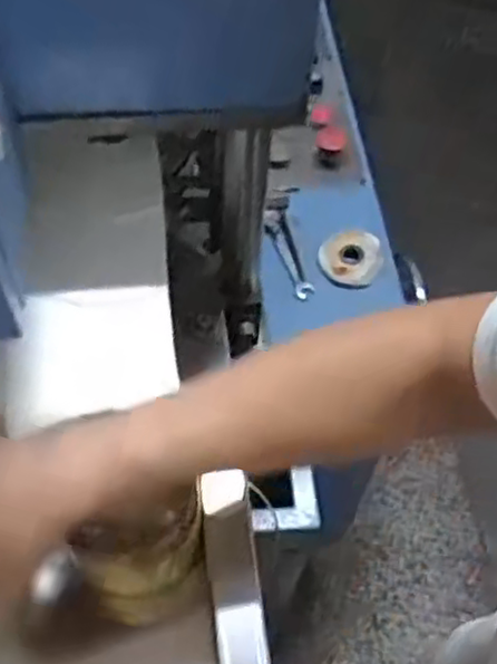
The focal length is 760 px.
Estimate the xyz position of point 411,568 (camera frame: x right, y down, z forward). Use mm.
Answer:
(332, 483, 1504)

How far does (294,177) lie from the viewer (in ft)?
3.280

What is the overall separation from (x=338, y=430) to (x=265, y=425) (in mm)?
40

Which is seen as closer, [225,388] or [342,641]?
[225,388]

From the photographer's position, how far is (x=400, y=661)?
4.597 ft

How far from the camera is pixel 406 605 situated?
146.5 cm

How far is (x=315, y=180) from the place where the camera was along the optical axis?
1.011 meters

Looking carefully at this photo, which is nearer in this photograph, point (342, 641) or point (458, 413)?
point (458, 413)

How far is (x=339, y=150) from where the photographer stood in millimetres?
992

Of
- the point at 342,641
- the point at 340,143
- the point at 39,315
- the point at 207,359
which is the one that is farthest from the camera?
the point at 342,641

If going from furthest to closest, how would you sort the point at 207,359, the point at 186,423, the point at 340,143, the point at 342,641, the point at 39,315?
the point at 342,641, the point at 340,143, the point at 207,359, the point at 39,315, the point at 186,423

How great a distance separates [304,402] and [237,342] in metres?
0.283

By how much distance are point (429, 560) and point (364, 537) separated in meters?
0.141

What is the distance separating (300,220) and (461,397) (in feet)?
1.791

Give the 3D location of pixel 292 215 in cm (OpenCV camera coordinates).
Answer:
(5.3, -13.6, 93.1)

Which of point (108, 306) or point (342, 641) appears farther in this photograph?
point (342, 641)

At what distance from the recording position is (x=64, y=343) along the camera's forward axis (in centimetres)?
52.5

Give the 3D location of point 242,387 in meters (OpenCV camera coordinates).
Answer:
(-0.003, 0.031, 0.416)

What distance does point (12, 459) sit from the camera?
0.422 meters

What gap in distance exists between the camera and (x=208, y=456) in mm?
413

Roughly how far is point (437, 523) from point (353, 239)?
83.9cm

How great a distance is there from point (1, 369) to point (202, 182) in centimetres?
26.8

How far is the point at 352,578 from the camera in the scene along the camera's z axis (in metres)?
1.484
